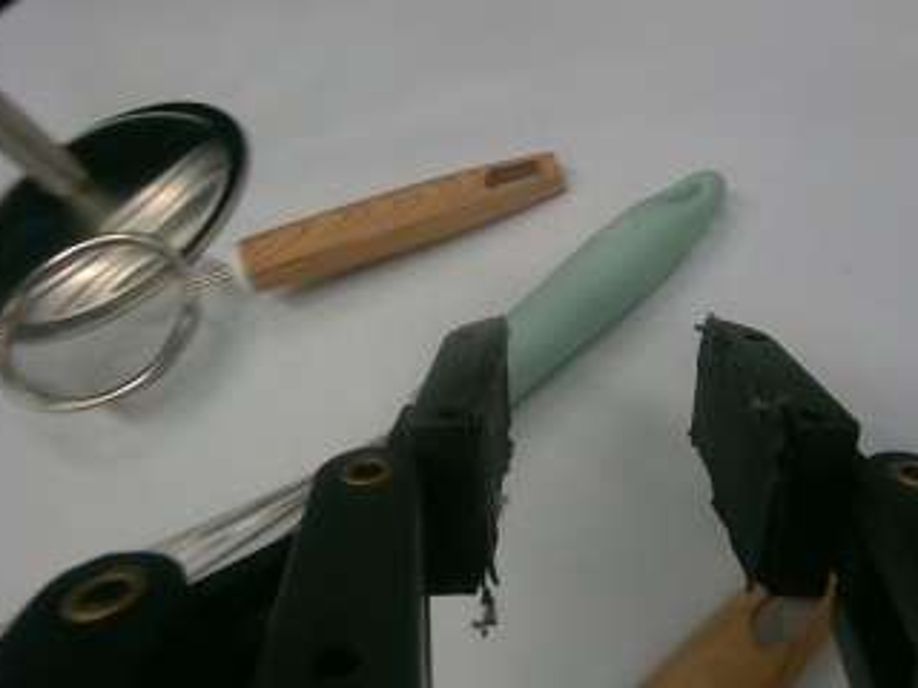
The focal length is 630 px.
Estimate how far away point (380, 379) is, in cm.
21.2
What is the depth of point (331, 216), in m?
0.220
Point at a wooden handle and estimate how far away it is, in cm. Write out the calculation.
Pixel: (316, 247)
Edge pixels: (239, 270), (560, 172)
Apparent size = √((560 - 239)² + (270 - 172)²) = 336 px
Actual size ≈ 11.8 cm
Distance from the camera = focal length · actual size / apparent size = 630 · 11.8 / 336 = 22.1 cm
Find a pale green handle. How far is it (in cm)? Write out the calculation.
Pixel: (632, 250)
Edge pixels: (583, 248), (629, 303)
Apparent size = √((629 - 583)² + (303 - 248)²) = 72 px
Actual size ≈ 2.2 cm
Distance from the camera = focal length · actual size / apparent size = 630 · 2.2 / 72 = 19.2 cm
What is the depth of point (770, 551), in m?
0.076
